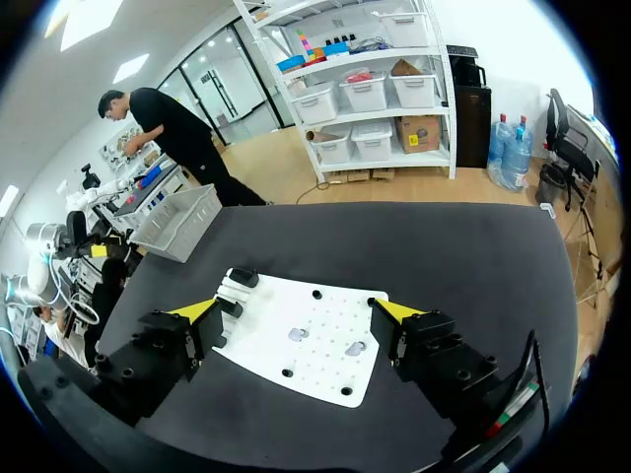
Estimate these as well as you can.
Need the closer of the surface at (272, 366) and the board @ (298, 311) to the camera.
The surface at (272, 366).

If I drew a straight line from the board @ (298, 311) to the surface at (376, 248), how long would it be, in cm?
15.5 centimeters.

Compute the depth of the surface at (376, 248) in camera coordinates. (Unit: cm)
31.8 centimeters.

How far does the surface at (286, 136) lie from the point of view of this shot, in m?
3.014 meters.

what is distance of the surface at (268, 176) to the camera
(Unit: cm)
228.3 centimeters.

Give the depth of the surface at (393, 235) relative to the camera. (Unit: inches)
12.7 inches.

